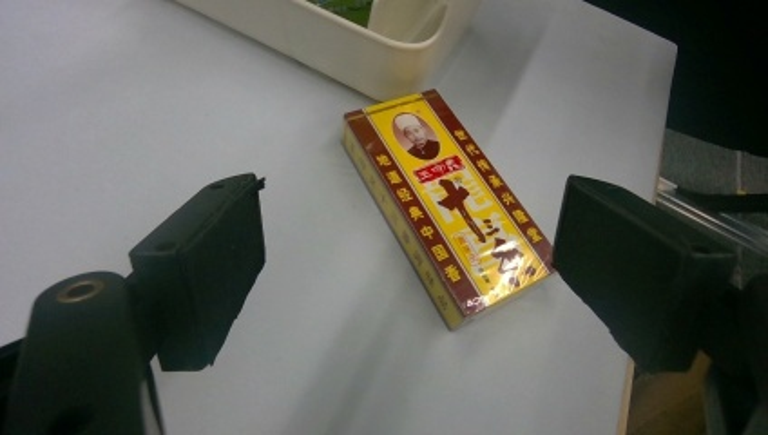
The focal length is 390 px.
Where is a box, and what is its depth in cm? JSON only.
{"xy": [475, 245], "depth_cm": 17.9}
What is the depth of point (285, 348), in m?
0.166
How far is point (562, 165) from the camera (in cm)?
24.7
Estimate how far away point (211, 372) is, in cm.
15.7
